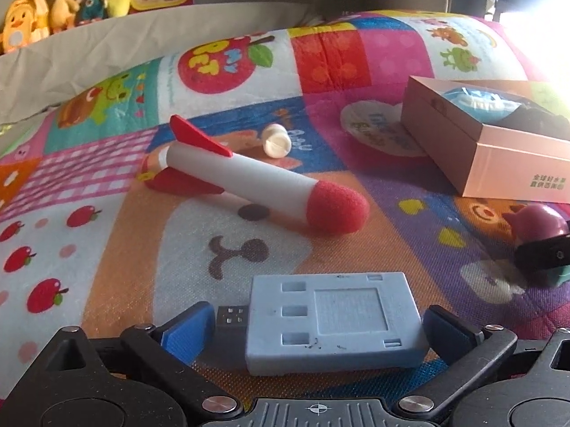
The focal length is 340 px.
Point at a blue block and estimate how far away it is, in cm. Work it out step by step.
Location: (332, 325)
Edge pixels: (247, 326), (421, 321)
Size in pixels = sqrt((421 - 247)^2 + (326 - 321)^2) = 174 px
Real size ≈ 7.0 cm
Distance = focal length * real size / size in pixels = 340 * 7.0 / 174 = 13.7 cm
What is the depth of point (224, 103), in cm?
41.7
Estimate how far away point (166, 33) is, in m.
0.847
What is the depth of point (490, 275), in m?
0.191
